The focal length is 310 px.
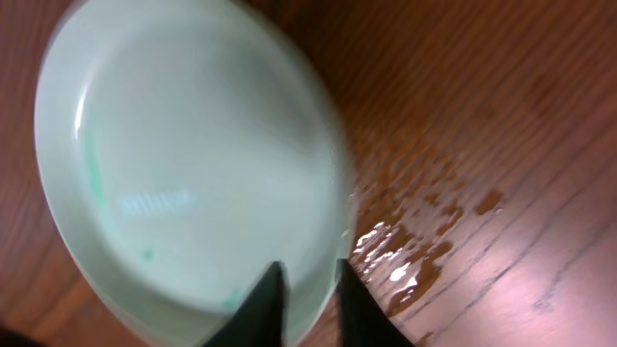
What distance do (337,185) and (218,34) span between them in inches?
3.41

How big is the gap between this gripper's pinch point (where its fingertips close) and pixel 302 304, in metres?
0.082

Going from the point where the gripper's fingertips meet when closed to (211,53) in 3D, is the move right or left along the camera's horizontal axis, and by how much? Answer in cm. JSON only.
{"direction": "left", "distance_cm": 4.2}

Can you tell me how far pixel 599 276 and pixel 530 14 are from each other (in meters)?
0.112

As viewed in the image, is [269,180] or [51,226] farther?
[51,226]

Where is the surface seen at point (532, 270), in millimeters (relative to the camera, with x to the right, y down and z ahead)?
(101, 44, 138)

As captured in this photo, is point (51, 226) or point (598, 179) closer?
point (598, 179)

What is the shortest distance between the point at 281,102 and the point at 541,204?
120 mm

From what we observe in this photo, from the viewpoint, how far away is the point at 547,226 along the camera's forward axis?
0.132 meters

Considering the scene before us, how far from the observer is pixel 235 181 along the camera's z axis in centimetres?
15.2

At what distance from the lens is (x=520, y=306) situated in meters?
0.145

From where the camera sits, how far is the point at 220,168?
0.152 metres

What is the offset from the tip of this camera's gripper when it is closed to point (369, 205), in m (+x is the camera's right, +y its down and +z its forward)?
(0.031, -0.019, 0.056)

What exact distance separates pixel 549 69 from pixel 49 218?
0.986 feet

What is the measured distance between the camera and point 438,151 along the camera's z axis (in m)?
0.136

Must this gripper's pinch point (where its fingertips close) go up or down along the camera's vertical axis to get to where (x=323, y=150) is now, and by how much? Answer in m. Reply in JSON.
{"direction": "up", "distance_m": 0.045}

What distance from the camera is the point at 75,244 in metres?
0.174

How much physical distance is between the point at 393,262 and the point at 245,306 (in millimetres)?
107

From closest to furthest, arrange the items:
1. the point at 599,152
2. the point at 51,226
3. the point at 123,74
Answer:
1. the point at 599,152
2. the point at 123,74
3. the point at 51,226

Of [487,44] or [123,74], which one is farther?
[123,74]

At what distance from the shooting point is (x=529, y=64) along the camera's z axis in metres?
0.118

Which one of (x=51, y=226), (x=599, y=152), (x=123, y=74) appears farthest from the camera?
(x=51, y=226)

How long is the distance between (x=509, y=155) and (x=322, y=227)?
0.087 m

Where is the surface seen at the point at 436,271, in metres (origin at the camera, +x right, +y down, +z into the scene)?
(0.063, 0.048, 0.151)

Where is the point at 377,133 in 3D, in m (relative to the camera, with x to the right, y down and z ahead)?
(0.032, -0.017, 0.141)

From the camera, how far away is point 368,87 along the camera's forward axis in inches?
5.36

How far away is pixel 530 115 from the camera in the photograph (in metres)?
0.122
